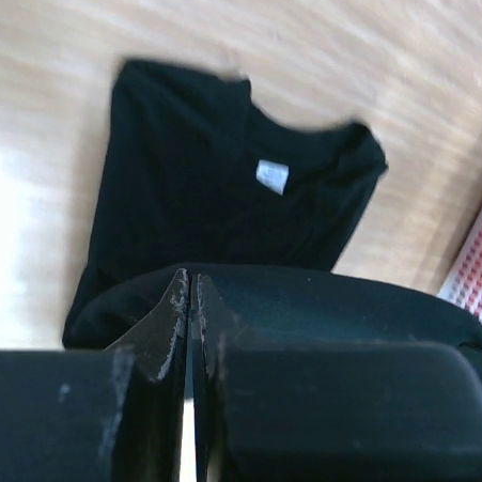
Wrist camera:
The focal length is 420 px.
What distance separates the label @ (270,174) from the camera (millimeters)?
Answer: Looks like 336 millimeters.
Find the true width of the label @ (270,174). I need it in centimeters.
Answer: That'd be about 2 centimeters.
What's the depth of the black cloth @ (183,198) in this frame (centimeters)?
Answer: The depth is 31 centimeters.
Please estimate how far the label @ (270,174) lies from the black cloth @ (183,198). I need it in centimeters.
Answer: About 8 centimeters, straight-line.
